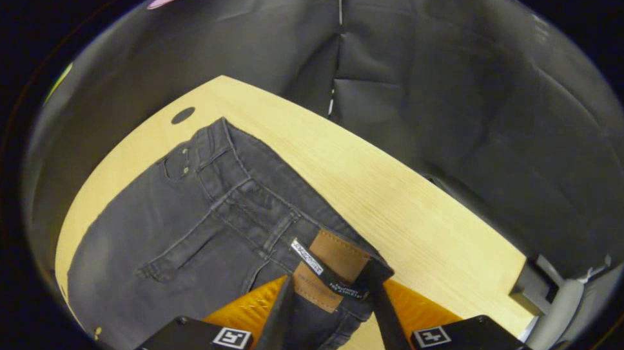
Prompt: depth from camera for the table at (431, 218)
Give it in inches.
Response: 6.0

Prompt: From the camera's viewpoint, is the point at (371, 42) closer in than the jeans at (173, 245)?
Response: No

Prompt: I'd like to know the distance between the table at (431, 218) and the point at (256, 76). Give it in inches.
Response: 23.3

